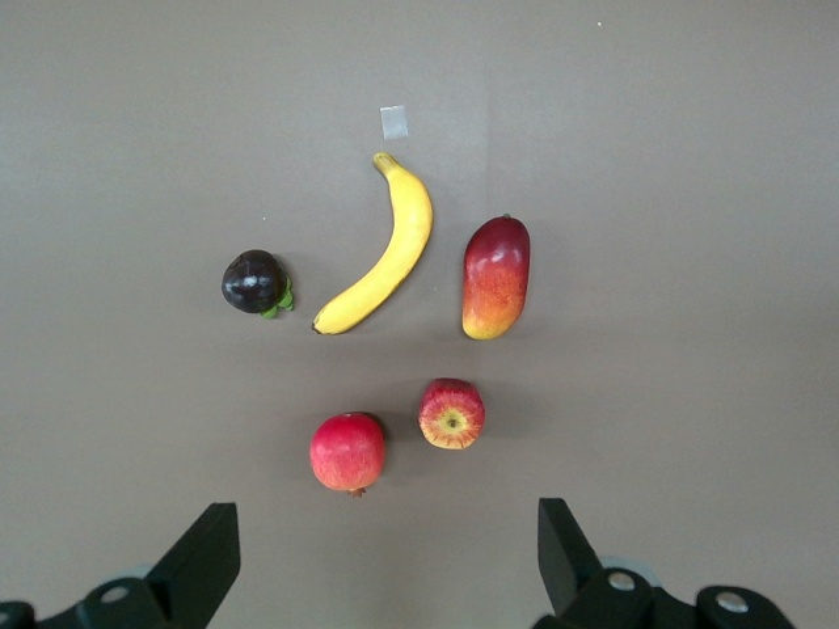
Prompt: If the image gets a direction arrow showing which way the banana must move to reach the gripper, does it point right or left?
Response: right

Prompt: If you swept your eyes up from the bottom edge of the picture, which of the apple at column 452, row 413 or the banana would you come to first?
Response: the apple

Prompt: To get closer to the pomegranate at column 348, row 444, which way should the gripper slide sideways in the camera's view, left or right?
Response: left

